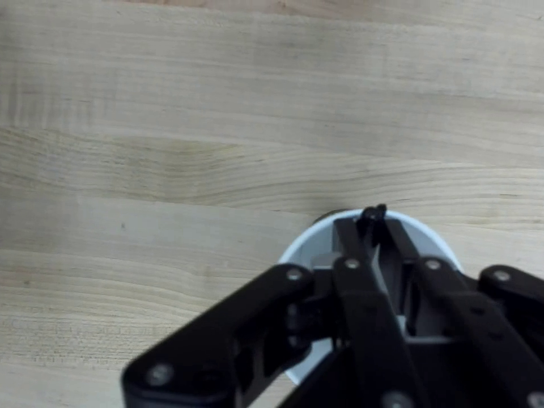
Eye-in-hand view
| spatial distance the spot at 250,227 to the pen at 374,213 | 13.0 cm |
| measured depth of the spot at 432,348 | 9.3 cm |
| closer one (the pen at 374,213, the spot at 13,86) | the pen at 374,213 |
